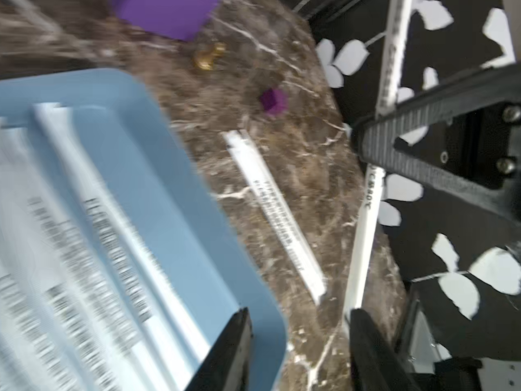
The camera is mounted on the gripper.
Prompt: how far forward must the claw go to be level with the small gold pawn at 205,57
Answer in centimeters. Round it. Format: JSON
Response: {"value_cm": 29}

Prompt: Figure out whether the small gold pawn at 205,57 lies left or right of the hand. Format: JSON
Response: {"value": "left"}

